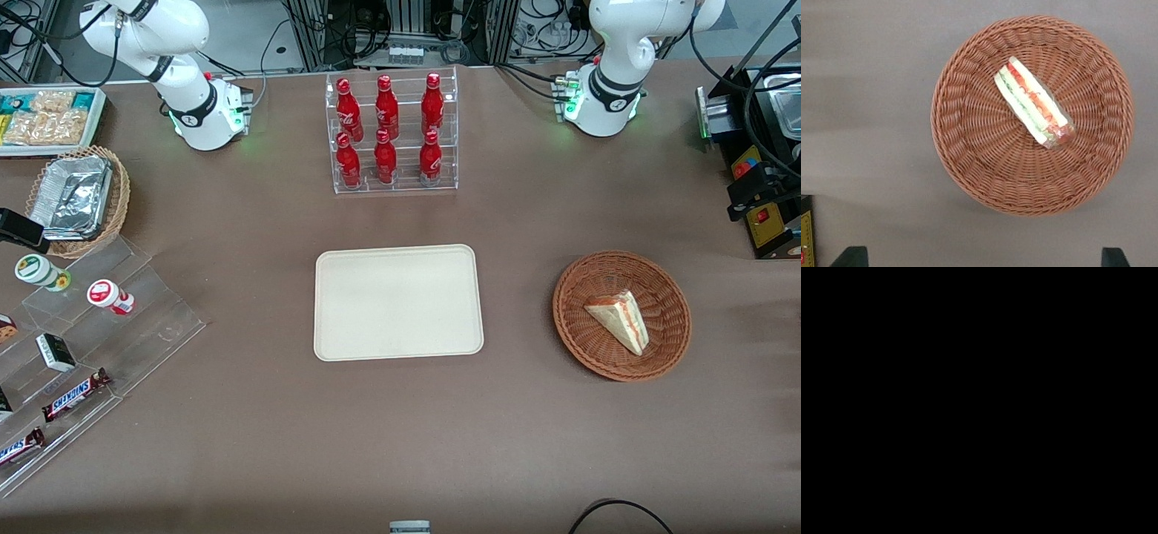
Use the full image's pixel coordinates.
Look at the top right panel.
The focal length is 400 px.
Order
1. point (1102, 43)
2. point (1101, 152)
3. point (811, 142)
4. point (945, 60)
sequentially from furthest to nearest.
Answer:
point (811, 142) → point (945, 60) → point (1101, 152) → point (1102, 43)

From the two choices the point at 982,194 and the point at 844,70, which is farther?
the point at 844,70

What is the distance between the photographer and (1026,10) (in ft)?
1.96

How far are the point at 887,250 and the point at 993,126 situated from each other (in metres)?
0.28

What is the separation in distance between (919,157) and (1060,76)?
0.26 m

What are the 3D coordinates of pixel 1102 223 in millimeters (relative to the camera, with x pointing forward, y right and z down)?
(633, 202, 149)

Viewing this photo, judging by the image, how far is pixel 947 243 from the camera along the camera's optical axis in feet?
2.20

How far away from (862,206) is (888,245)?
0.08m

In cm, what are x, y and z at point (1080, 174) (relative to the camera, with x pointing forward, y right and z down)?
(59.9, 15.6, 6.3)

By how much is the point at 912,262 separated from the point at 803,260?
0.552ft

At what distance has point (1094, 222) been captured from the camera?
634 mm

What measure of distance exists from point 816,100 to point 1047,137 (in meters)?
0.39

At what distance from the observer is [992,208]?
59.4cm

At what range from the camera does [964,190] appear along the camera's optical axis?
23.26 inches

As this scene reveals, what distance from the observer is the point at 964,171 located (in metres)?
0.60

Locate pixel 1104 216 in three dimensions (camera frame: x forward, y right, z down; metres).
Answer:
(0.631, 0.205, 0.137)

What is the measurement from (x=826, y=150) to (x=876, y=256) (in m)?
0.20

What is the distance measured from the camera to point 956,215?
2.168ft

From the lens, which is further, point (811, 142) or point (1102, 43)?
point (811, 142)

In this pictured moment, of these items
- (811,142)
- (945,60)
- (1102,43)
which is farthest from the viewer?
(811,142)

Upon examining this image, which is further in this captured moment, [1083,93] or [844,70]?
[844,70]

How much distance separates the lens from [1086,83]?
588 millimetres

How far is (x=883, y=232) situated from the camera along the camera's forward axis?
68.0cm
